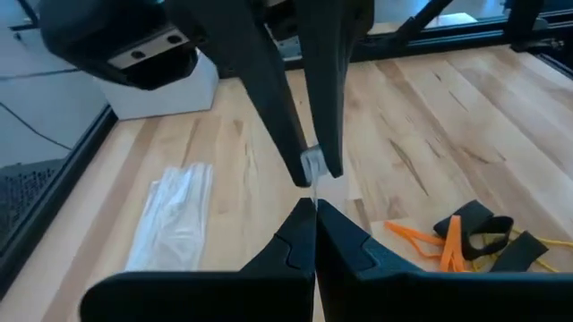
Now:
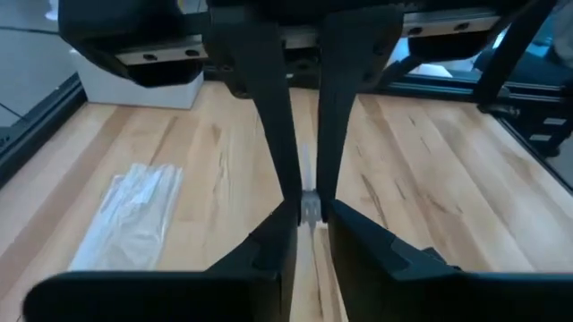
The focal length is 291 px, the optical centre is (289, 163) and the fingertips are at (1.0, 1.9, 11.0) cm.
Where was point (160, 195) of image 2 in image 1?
[195, 193]
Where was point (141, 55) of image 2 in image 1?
[129, 54]
